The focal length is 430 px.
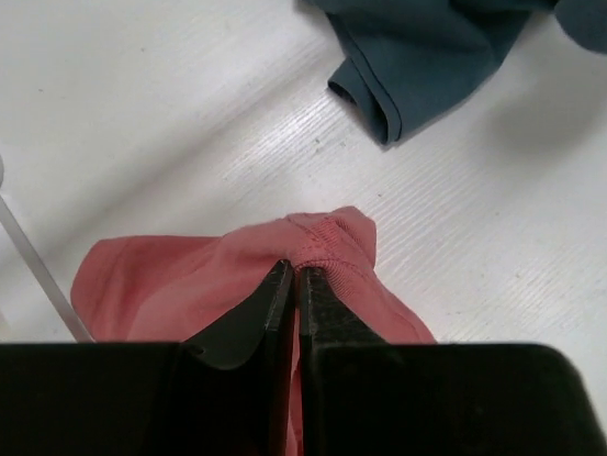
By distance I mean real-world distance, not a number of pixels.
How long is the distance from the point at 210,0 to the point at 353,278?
250 mm

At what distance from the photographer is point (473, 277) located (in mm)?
306

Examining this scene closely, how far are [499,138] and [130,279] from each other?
0.277m

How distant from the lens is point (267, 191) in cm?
30.4

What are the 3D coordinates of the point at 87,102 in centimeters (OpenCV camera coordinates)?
(-15.1, -8.8, 30.1)

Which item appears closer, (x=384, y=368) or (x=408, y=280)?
(x=384, y=368)

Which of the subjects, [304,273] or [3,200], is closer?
[304,273]

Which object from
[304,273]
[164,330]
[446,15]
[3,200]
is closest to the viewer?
[304,273]

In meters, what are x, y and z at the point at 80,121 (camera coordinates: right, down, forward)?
(-0.156, -0.074, 0.301)

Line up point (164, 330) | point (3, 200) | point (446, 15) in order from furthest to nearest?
1. point (3, 200)
2. point (446, 15)
3. point (164, 330)

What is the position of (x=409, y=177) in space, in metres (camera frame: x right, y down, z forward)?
(0.077, -0.036, 0.307)

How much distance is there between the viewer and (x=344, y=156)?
0.306 m

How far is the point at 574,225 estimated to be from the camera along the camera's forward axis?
0.309 metres

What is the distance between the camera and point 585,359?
0.307 meters

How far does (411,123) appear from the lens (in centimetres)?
29.0

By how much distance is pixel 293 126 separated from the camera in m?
0.305

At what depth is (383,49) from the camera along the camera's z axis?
0.294m

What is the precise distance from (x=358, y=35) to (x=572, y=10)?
5.55 inches

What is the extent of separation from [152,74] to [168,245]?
122 millimetres

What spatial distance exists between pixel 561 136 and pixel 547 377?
0.337 metres

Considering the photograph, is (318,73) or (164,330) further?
(318,73)

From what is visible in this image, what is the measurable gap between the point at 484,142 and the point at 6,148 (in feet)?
1.111

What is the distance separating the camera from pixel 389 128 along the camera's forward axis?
0.941 ft
